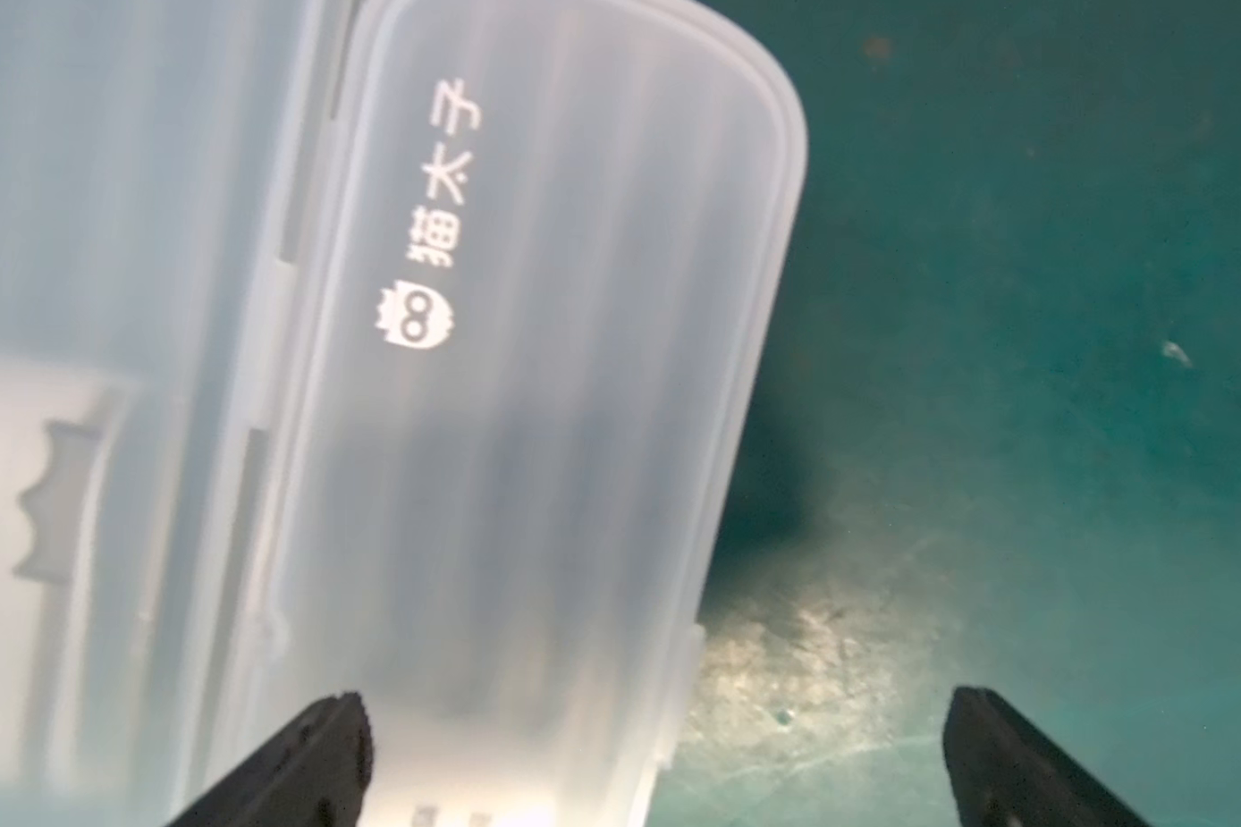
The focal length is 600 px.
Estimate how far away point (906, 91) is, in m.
0.112
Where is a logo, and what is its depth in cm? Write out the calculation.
Pixel: (427, 316)
Endpoints: (378, 307), (453, 325)
Apparent size = sqrt((453 - 378)^2 + (325 - 307)^2) = 77 px
Physical size ≈ 1.2 cm
Distance = focal length * physical size / apparent size = 600 * 1.2 / 77 = 9.4 cm
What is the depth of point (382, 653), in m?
0.104
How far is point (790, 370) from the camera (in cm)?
11.3
